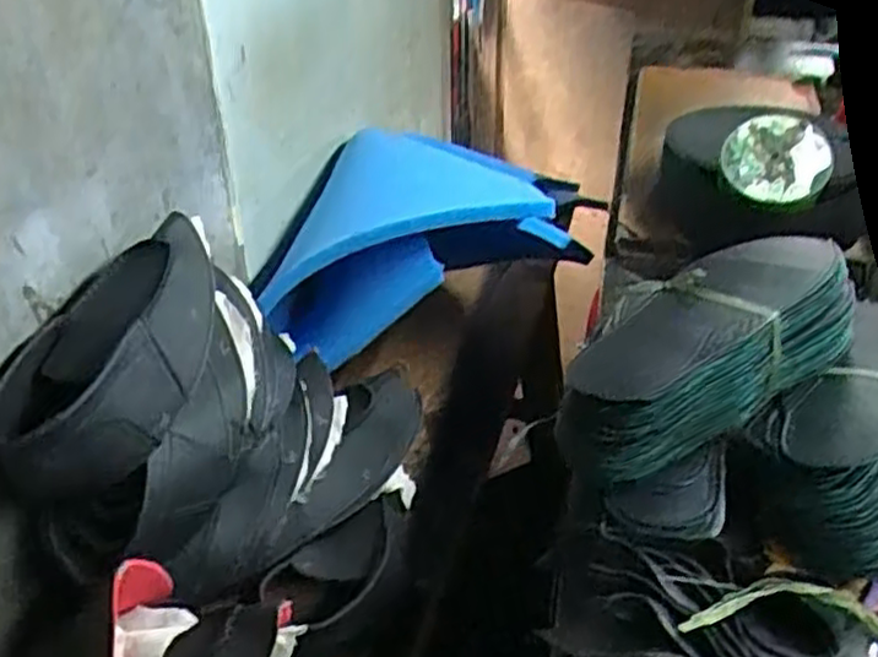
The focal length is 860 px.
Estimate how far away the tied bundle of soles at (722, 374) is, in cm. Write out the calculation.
Opposite edges: (555, 426), (850, 277)
Real size ≈ 23.9 cm
Size in pixels = √((850 - 555)² + (426 - 277)²) = 330 px
Distance from the camera = focal length · real size / size in pixels = 860 · 23.9 / 330 = 62.3 cm
